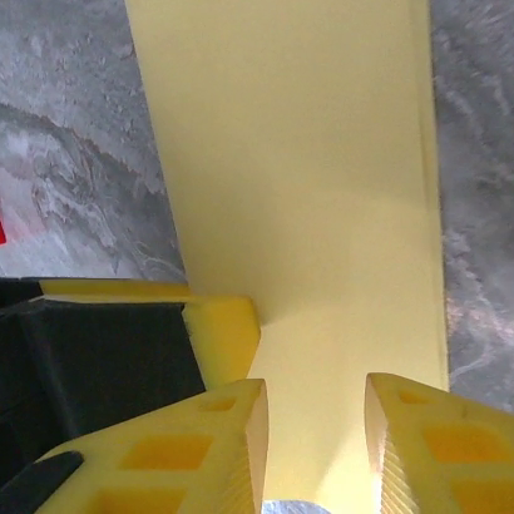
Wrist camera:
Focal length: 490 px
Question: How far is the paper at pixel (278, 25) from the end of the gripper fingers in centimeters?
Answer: 9.2

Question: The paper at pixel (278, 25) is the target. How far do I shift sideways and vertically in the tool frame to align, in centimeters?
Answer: left 1.0, up 6.2

